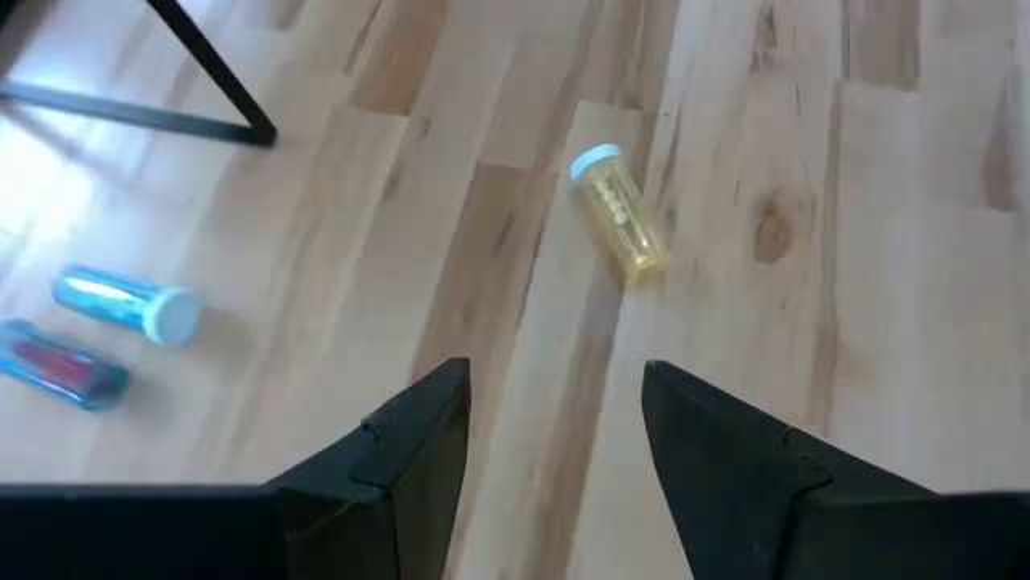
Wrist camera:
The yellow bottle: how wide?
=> 2.5 centimetres.
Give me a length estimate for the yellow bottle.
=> 6.7 centimetres.
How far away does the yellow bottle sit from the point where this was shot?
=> 24.8 centimetres.
